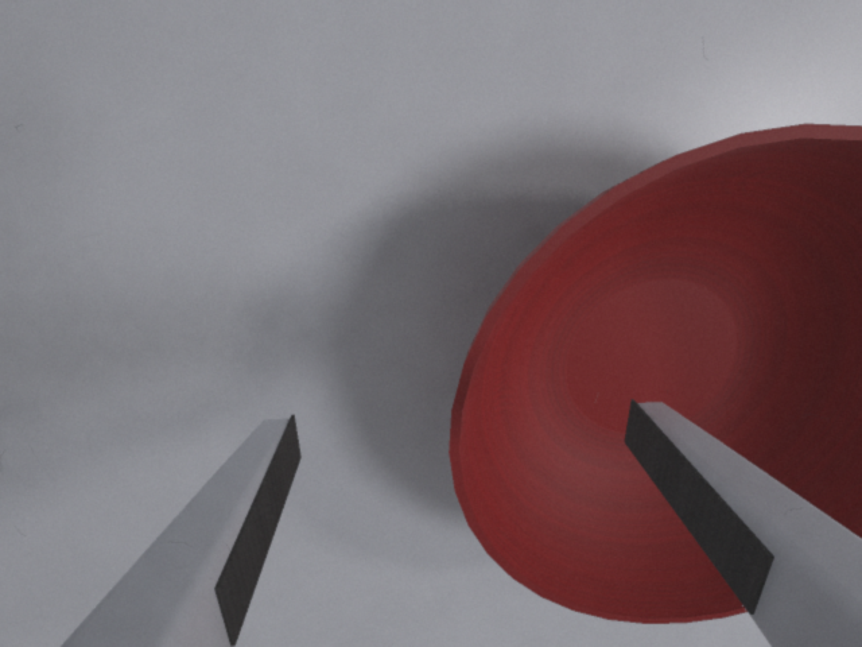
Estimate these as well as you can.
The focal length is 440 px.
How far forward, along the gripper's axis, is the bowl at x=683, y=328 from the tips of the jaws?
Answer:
6.6 centimeters
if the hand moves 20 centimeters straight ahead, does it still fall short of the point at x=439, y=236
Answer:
nope
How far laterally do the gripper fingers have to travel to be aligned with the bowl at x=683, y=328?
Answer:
9.1 centimeters to the right
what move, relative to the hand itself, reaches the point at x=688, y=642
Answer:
13.7 centimeters to the right; 19.3 centimeters down; 7.1 centimeters forward
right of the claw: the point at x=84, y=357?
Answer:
nope
